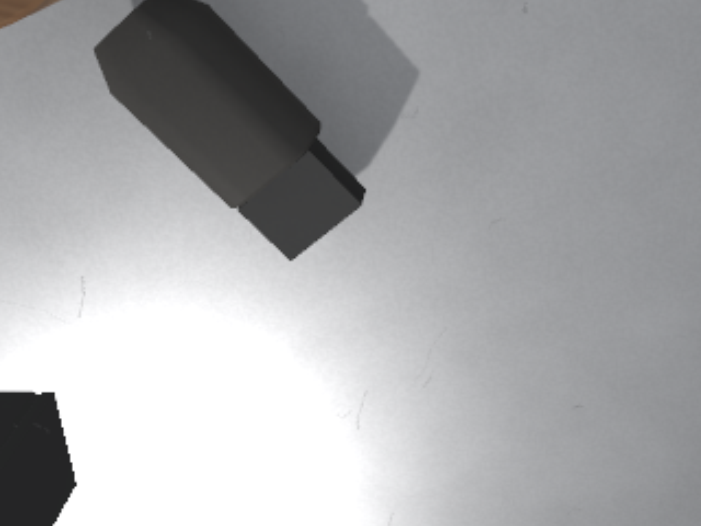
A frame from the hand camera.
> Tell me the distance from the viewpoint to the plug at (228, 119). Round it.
13 cm.
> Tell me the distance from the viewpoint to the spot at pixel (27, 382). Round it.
17 cm.
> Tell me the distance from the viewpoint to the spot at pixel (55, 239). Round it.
16 cm.
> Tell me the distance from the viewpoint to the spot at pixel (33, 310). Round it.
17 cm.
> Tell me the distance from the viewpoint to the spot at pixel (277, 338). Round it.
16 cm.
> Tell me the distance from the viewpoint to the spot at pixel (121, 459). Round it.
18 cm.
